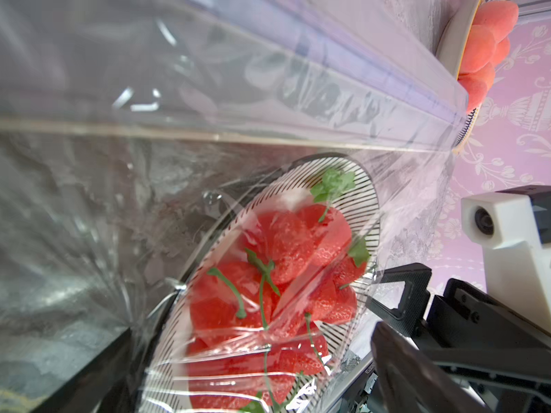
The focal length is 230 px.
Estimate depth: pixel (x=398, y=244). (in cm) 41.4
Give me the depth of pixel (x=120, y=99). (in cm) 8.6
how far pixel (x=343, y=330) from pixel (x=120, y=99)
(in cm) 18.8
